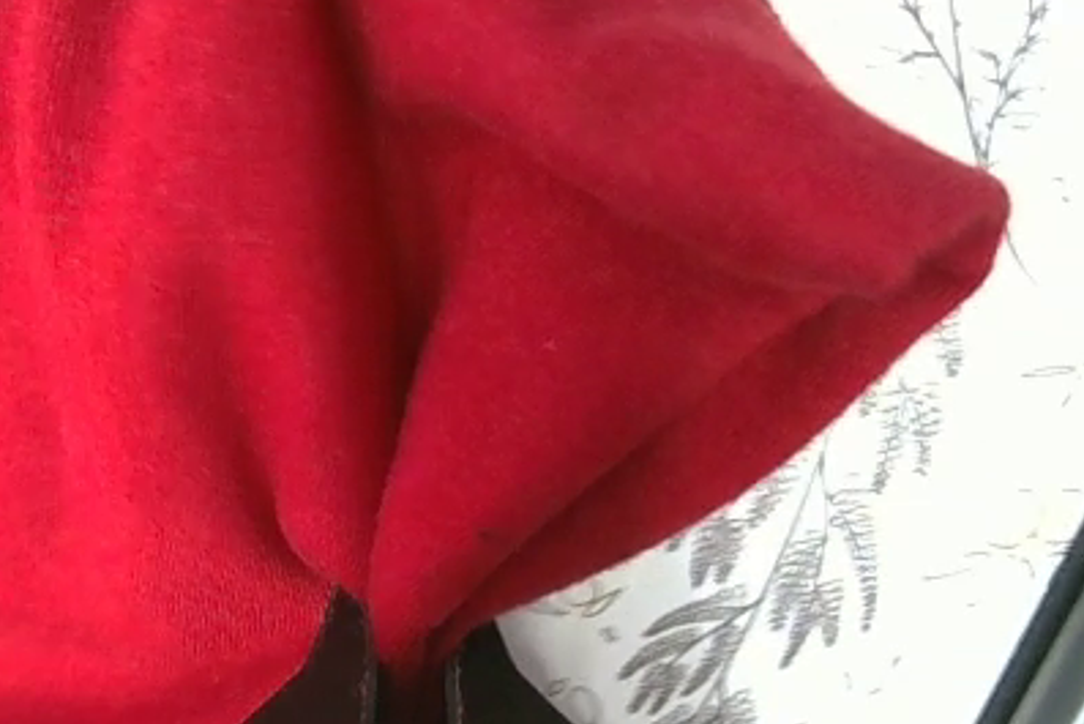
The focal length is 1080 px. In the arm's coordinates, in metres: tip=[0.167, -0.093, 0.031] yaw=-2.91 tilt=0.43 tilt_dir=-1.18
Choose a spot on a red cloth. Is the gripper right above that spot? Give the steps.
Red cloth: at (121, 230)
Going straight down, the gripper lands at: (419, 611)
Gap right in the image ≈ -0.037 m
Gap up in the image ≈ 0.052 m
Image right, in the arm's axes = (cos(yaw), sin(yaw)) = (cos(-2.91), sin(-2.91)) = (-0.973, -0.230)
Image up, in the arm's axes = (-sin(yaw), cos(yaw)) = (0.230, -0.973)
Move = gap right · image right + gap up · image up = -0.037 · (-0.973, -0.230) + 0.052 · (0.230, -0.973) = (0.048, -0.042) m
Goal = tip + move = (0.167, -0.093) + (0.048, -0.042) = (0.215, -0.135) m
Length of the move = √(0.048² + (-0.042)²) = 0.064 m
Lined up (within 0.02 m)? 0.064 ≥ 0.02, so no
